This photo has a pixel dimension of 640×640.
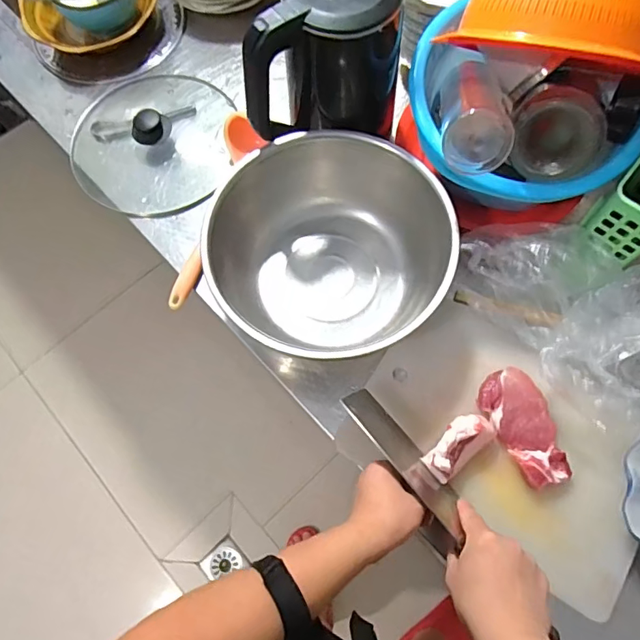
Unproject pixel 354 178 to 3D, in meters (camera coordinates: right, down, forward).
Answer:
(0.044, -0.182, 0.616)

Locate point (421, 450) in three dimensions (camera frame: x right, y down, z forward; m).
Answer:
(0.119, 0.151, 0.558)

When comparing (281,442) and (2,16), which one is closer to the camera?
(2,16)

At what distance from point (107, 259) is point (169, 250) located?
4.051ft

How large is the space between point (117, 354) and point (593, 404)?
4.044 feet

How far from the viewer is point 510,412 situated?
560 mm

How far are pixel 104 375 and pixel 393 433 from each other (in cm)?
109.3

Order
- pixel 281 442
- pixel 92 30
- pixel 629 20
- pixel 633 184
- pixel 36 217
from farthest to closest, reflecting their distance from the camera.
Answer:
1. pixel 36 217
2. pixel 281 442
3. pixel 92 30
4. pixel 633 184
5. pixel 629 20

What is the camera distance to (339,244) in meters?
0.675

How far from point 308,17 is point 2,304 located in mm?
1566

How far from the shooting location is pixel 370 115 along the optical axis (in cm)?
62.6

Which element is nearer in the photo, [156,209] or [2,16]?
[156,209]

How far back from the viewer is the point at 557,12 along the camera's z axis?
1.634 feet

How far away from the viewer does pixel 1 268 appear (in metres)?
1.643

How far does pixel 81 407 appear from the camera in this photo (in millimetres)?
1394

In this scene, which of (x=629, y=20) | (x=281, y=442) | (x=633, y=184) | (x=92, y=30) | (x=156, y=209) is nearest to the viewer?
(x=629, y=20)

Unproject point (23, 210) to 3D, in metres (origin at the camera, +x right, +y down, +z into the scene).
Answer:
(-1.049, -0.386, 1.693)

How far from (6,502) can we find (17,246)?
85.0cm

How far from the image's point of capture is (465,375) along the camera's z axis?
601 millimetres

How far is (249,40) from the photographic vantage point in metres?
0.490

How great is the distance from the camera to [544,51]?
535 millimetres

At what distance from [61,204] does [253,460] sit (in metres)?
1.184

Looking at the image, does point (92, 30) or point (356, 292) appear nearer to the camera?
point (356, 292)
